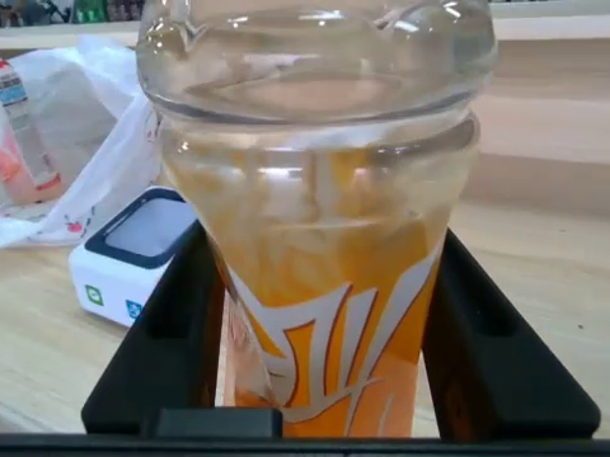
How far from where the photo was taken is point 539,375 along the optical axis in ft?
0.242

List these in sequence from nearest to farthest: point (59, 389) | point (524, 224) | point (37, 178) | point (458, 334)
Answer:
point (458, 334) → point (59, 389) → point (524, 224) → point (37, 178)

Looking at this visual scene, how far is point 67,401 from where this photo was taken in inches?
11.25

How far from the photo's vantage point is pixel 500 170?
19.83 inches

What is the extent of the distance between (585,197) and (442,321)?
17.28 inches

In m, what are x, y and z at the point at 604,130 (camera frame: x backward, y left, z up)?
(-0.483, -0.335, 0.111)

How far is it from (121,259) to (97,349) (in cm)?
7.6

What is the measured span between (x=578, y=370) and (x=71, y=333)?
37.9 centimetres

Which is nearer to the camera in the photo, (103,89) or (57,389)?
(57,389)

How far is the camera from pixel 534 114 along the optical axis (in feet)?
1.644

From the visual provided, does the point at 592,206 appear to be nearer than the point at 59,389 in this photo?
No

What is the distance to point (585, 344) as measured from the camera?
11.69 inches

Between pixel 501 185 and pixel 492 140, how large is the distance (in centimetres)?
8.9

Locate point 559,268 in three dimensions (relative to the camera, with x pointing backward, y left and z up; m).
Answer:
(-0.359, -0.213, -0.034)

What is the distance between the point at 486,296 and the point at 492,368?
0.77 inches

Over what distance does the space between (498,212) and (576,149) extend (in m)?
0.161

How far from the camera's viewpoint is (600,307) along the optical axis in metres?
0.322

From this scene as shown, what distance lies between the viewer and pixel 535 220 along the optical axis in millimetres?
418

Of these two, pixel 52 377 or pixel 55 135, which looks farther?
pixel 55 135

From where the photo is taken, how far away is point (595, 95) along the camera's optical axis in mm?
468

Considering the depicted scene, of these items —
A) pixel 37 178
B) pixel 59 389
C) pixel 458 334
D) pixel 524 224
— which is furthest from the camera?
pixel 37 178

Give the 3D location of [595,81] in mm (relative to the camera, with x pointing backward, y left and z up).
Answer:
(-460, -310, 157)

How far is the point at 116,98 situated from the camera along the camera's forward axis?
0.540 m
